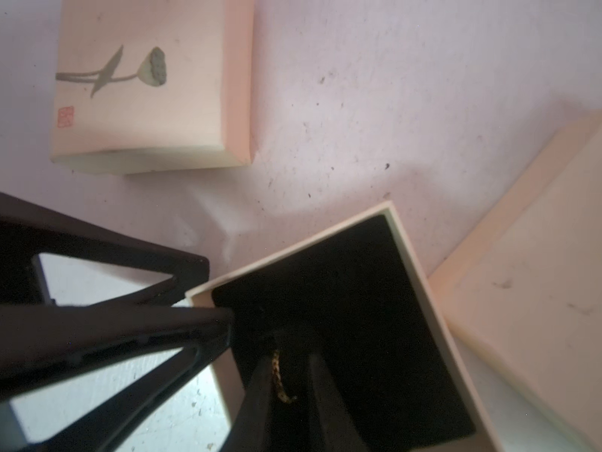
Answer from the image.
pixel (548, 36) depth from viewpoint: 118 millimeters
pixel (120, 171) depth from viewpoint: 139 millimeters
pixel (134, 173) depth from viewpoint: 145 millimeters
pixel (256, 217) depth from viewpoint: 133 millimeters
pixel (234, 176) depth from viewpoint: 137 millimeters
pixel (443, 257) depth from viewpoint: 118 millimeters
